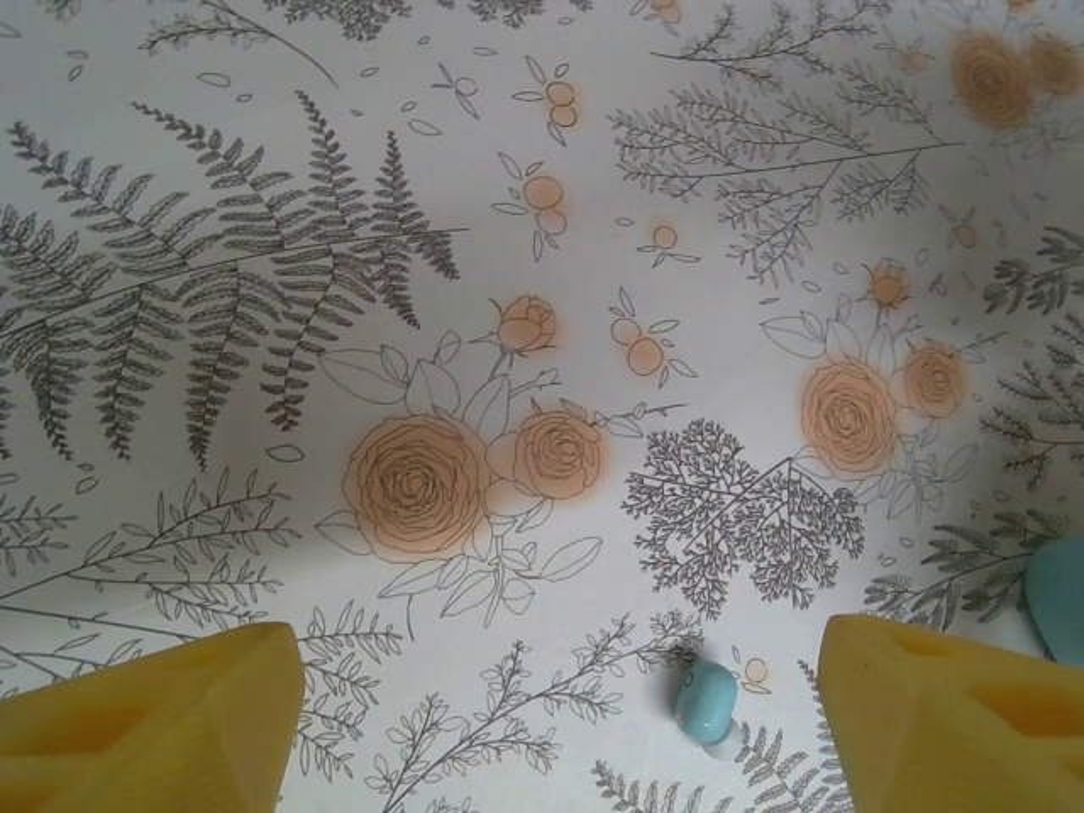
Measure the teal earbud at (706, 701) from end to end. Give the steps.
Physical span ≈ 2.2 cm
Edges: (696, 742), (716, 663)
Span in pixels = √((716 − 696)² + (742 − 663)²) = 81 px
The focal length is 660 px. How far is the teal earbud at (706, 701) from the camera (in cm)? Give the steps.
Depth = focal length × physical span ÷ span in pixels = 660 × 2.2 ÷ 81 = 17.9 cm
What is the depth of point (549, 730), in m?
0.181
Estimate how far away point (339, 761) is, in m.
0.166
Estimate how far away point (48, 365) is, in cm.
16.4
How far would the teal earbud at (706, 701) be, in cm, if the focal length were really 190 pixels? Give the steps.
Depth = focal length × physical span ÷ span in pixels = 190 × 2.2 ÷ 81 = 5.2 cm
